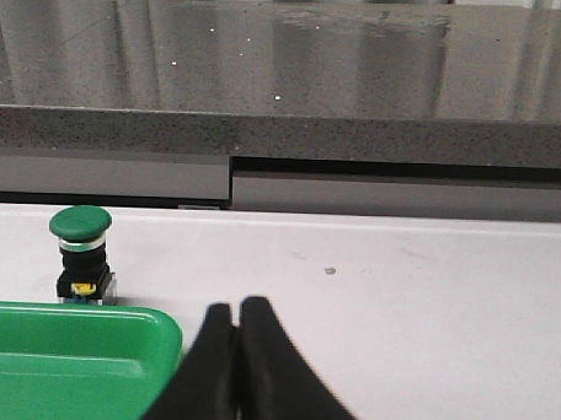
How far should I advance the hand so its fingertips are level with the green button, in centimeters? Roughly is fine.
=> 25 centimeters.
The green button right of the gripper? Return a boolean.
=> False
